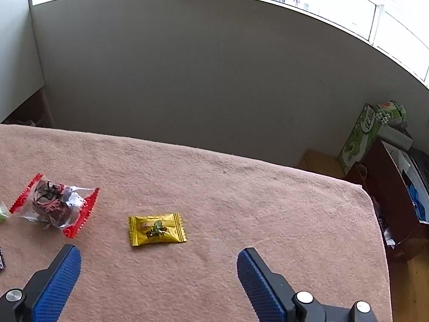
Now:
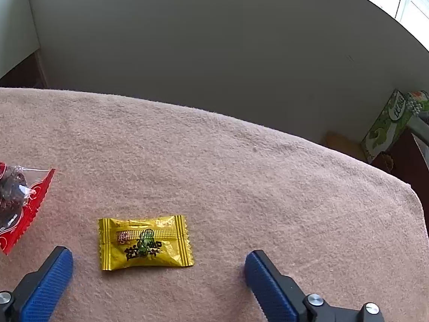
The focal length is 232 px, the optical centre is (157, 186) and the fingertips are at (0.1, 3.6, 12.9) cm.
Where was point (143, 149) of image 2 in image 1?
[151, 175]
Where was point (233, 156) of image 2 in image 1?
[209, 177]
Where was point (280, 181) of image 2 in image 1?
[241, 190]
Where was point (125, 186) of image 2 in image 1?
[142, 198]
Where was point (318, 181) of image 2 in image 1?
[270, 189]
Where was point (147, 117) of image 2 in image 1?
[152, 154]
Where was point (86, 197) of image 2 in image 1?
[118, 205]
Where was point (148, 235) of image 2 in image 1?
[159, 224]
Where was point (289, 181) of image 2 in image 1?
[248, 190]
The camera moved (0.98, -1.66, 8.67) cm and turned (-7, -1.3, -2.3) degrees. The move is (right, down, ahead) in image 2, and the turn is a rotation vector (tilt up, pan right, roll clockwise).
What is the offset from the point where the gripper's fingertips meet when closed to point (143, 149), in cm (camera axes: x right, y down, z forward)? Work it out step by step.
Match in image 1: (151, 175)
Lens distortion: small
Corrected for the turn = (151, 175) rotated by (7, 1.3, 2.3) degrees = (157, 146)
Disparity in x = 157 - 143 = 14 px
Pixels from centre = 157 - 157 = 0 px
Depth = (focal length * move right - pixels from centre * move ahead) / disparity = (232 * 0.98 - 0 * 8.67) / 14 = (227.36 - 0) / 14 = 227.36 / 14 = 16.2 cm
Right of the camera = (x - centre x) * depth / focal length = (143 - 157) * 16.2 / 232 = -1.0 cm
Down from the camera = (y - centre y) * depth / focal length = (149 - 186) * 16.2 / 232 = -2.6 cm
Offset = (right, down, depth) - fingertips = (-1.0, -2.6, 16.2) - (0.1, 3.6, 12.9) = (-1.1, -6.2, 3.3) cm
Is that point where the fingertips would close? no
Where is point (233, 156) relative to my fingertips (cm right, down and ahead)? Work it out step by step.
Match in image 1: (209, 177)
Lens distortion: too large to triangulate
Depth ≈ 15.5 cm
Right of the camera ≈ 5.3 cm
Down from the camera ≈ -2.1 cm
Offset = (right, down, depth) - fingertips = (5.3, -2.1, 15.5) - (0.1, 3.6, 12.9) = (5.2, -5.7, 2.6) cm
Is that point where the fingertips would close? no
